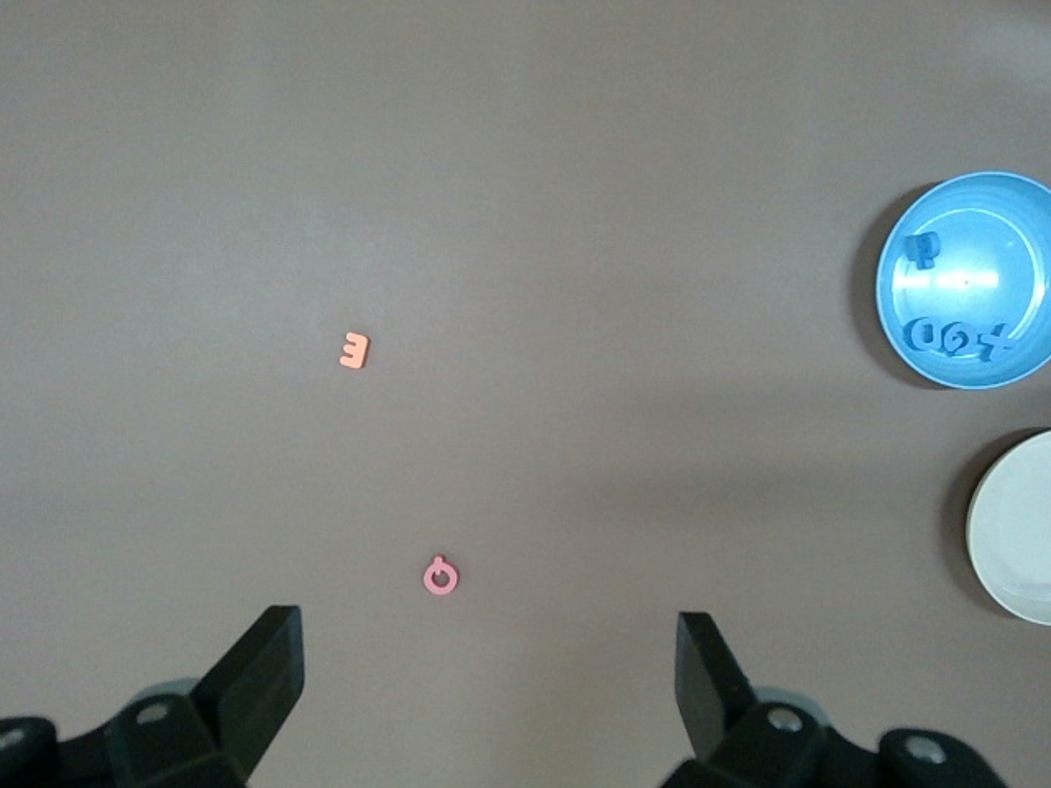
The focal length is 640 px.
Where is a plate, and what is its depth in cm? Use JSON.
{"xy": [964, 271], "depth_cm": 60.2}
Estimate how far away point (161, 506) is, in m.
0.626
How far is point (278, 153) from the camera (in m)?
0.590
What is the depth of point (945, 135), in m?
0.594
